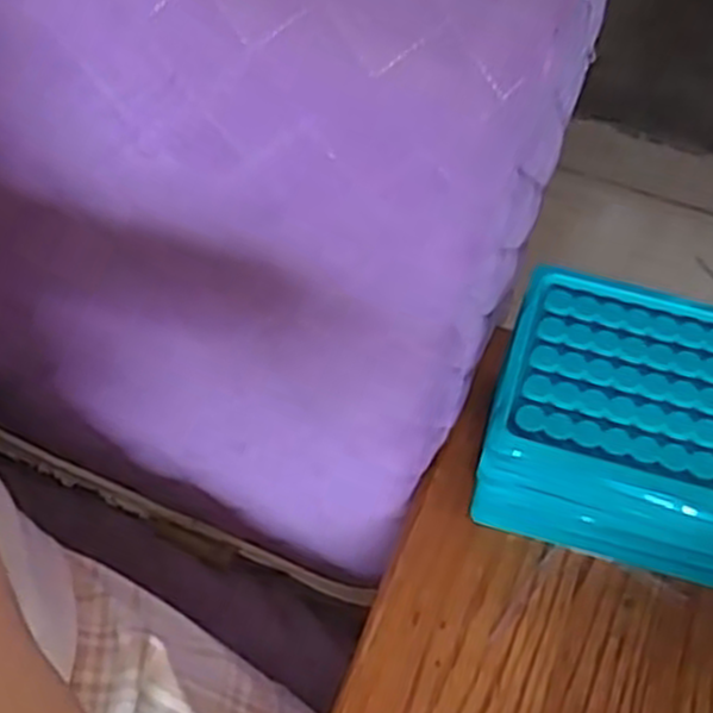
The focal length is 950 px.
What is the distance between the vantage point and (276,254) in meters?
0.378

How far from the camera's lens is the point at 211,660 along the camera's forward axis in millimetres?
454

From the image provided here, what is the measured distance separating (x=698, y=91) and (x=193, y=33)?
115.1cm

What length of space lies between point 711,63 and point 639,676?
1216 millimetres

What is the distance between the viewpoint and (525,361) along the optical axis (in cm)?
40.0

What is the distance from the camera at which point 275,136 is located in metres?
0.342

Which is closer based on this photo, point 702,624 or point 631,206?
point 702,624

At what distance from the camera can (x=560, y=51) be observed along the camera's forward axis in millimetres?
311

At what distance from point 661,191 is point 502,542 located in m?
0.946

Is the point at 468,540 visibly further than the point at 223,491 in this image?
No

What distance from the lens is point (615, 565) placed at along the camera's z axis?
1.462ft

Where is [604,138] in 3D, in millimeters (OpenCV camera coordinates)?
(337, -297, 1303)

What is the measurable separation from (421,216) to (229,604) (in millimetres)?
287

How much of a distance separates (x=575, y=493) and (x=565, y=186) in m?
0.948

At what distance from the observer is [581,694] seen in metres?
0.416

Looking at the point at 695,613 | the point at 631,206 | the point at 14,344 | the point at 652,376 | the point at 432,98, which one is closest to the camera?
the point at 432,98

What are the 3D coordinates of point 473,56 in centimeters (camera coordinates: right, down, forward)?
(3.7, -9.6, 30.5)

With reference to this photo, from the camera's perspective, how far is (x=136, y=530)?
557mm

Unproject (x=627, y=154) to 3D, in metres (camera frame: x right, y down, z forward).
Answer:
(0.368, -0.275, 1.301)

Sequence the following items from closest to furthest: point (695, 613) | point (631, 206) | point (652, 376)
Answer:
1. point (652, 376)
2. point (695, 613)
3. point (631, 206)

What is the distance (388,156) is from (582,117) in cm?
110.2

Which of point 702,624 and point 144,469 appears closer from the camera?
point 702,624

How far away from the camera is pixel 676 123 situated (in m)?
1.316
